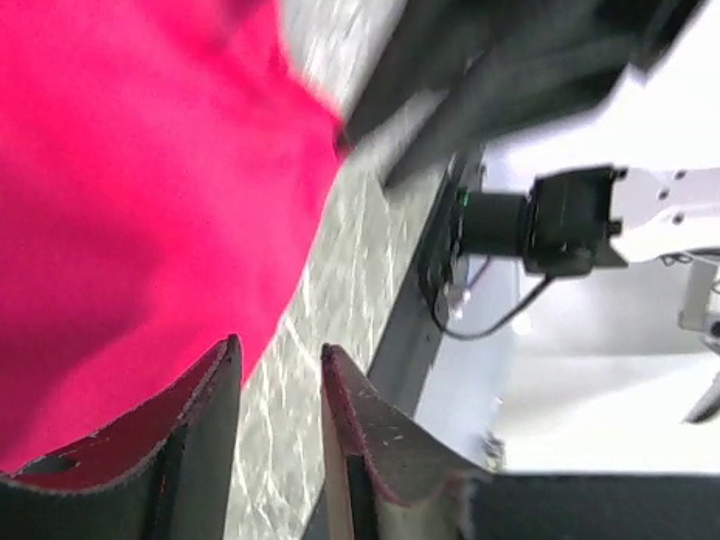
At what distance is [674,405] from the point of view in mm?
1198

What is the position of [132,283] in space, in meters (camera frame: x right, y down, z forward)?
(-0.075, 0.004, 0.194)

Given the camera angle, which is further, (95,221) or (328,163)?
(328,163)

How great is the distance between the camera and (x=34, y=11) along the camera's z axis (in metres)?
0.151

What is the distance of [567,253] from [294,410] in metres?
0.286

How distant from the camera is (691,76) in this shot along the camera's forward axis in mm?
716

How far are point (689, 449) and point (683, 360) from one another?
16.5 centimetres

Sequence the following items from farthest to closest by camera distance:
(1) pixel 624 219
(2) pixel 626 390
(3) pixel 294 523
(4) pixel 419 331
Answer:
(2) pixel 626 390 > (4) pixel 419 331 > (1) pixel 624 219 > (3) pixel 294 523

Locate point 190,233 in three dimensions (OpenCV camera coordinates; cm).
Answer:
(-6.1, -1.3, 21.5)

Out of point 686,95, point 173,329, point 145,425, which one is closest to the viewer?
point 145,425

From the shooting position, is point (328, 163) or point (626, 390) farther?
point (626, 390)

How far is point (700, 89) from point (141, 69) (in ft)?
2.352

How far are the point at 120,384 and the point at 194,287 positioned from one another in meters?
0.044

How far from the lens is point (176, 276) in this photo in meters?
0.212

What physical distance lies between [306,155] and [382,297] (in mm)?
175

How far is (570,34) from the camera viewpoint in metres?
0.158

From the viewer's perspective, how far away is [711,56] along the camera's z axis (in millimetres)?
692

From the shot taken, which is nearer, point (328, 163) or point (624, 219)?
point (328, 163)

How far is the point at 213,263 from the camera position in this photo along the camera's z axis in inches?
9.01

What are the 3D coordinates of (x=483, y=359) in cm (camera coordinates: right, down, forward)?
(16.4, 12.0, 83.1)

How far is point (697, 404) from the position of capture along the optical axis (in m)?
1.076

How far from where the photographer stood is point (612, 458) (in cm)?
123.0

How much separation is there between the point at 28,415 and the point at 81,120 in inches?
3.40
